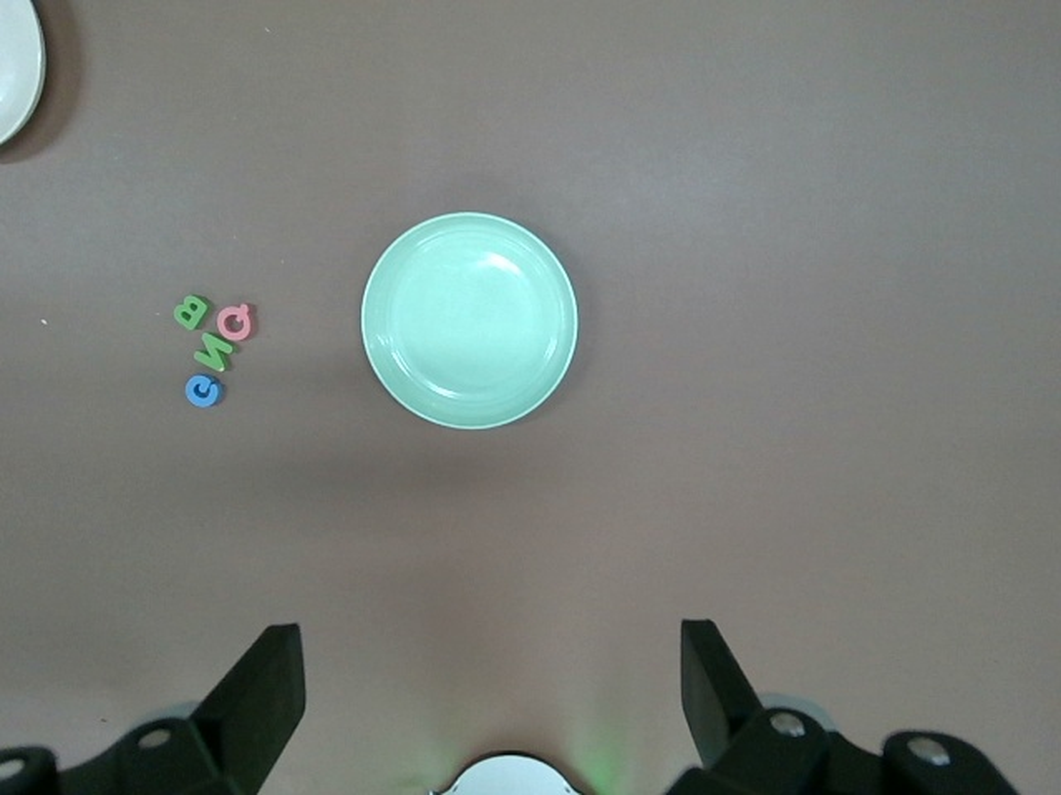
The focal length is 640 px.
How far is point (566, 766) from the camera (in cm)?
71.3
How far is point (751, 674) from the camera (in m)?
0.69
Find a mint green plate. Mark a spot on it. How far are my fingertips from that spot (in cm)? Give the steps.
Where the fingertips would meet: pixel (491, 633), depth ≈ 16.4 cm
Mint green plate: pixel (469, 313), depth ≈ 60.9 cm
Ahead = object depth − fingertip depth = 60.9 − 16.4 = 44.5 cm
Right of the fingertips ≈ -5.0 cm
Down from the fingertips ≈ -14.2 cm
Straight-line distance = √(ahead² + right² + down²) = √(44.5² + (-5.0)² + (-14.2)²) = 47.0 cm
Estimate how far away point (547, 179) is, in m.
0.59
